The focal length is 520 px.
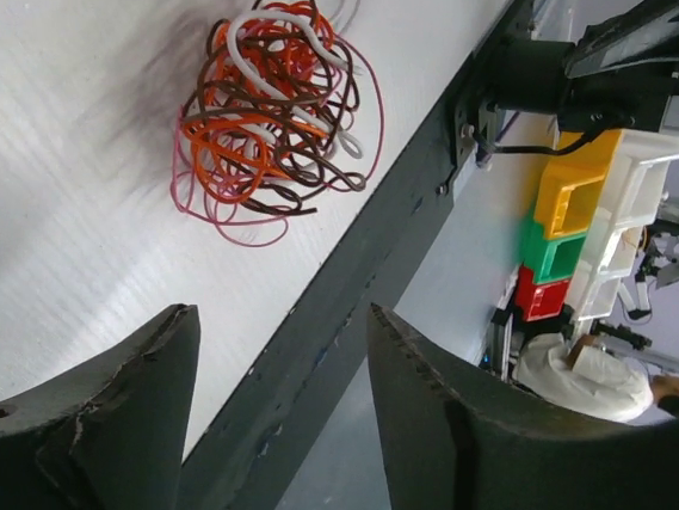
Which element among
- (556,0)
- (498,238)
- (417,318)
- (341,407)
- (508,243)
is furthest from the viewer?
(508,243)

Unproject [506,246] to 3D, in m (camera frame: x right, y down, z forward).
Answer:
(0.245, -0.012, 0.797)

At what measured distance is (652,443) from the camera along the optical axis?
0.041 metres

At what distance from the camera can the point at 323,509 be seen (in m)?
0.454

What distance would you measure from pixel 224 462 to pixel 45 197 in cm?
19.4

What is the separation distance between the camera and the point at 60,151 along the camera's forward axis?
15.5cm

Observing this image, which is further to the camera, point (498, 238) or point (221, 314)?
point (498, 238)

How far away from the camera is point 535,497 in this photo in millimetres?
55

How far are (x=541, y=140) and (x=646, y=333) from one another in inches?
148.64

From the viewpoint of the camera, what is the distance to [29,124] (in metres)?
0.144

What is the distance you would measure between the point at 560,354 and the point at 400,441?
330.6cm

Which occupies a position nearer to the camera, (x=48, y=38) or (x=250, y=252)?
(x=48, y=38)

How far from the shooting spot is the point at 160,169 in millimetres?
192

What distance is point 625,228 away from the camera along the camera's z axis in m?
0.857

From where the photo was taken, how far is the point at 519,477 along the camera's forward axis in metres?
0.055

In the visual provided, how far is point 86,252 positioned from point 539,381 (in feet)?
10.902

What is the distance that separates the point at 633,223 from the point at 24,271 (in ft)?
2.924

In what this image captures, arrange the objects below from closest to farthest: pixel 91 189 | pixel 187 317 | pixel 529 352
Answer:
pixel 187 317 → pixel 91 189 → pixel 529 352

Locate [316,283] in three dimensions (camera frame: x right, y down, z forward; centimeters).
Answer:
(-1.5, 1.8, 32.4)

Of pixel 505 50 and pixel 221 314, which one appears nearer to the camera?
pixel 221 314

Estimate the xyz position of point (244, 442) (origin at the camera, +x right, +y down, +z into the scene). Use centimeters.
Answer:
(-5.7, 11.1, 30.3)

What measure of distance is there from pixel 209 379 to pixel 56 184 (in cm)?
13.2

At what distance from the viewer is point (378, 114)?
0.331 meters
